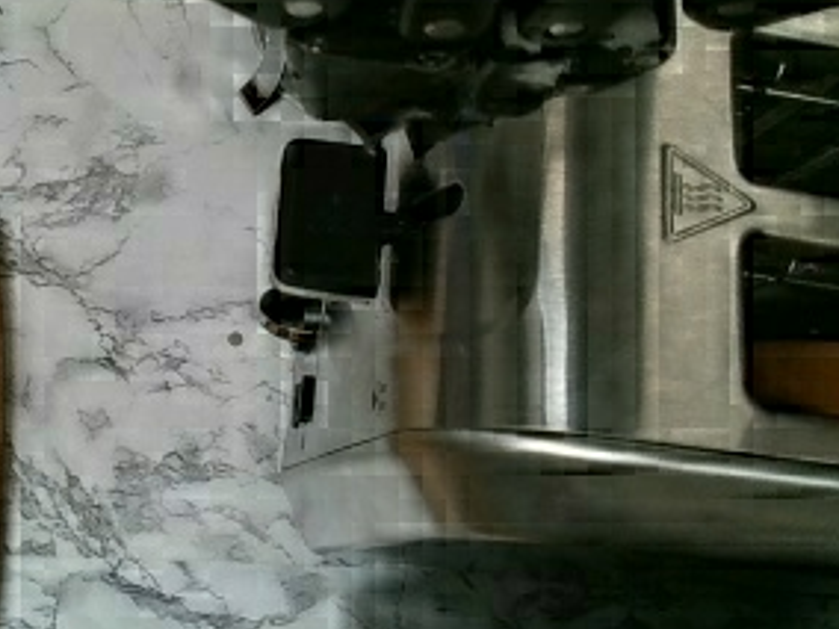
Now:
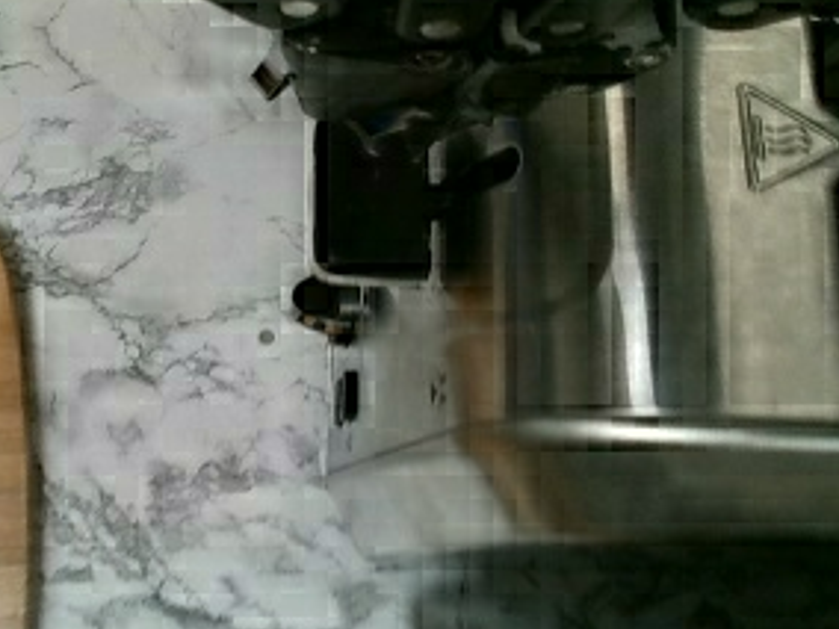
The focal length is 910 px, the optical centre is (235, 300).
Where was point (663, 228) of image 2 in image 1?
[585, 268]
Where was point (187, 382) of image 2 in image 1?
[157, 375]
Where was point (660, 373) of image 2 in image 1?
[572, 397]
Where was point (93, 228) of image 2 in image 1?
[77, 223]
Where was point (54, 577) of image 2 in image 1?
[18, 549]
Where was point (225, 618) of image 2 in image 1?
[177, 599]
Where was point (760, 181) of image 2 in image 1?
[675, 233]
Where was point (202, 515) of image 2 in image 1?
[162, 501]
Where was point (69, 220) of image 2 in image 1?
[55, 213]
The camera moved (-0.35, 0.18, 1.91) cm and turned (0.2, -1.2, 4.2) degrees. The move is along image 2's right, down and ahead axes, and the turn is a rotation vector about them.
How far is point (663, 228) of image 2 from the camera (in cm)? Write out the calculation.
In image 1: (585, 268)
Lens distortion: small
Corrected for the turn = (585, 268) rotated by (-0.2, 1.2, -4.2) degrees = (604, 244)
Disparity in x = 604 - 663 = -59 px
Pixels from centre = 604 - 235 = 369 px
Depth = (focal length * move right - pixels from centre * move ahead) / disparity = (910 * (-0.35) - 369 * 1.91) / (-59) = (-318.5 - 704.79) / (-59) = -1023.29 / (-59) = 17.3 cm
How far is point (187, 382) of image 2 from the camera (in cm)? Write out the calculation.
In image 1: (157, 375)
Lens distortion: small
Corrected for the turn = (157, 375) rotated by (-0.2, 1.2, -4.2) degrees = (182, 383)
Disparity in x = 182 - 187 = -5 px, too small to triangulate
Depth by eye ~ 34.5 cm
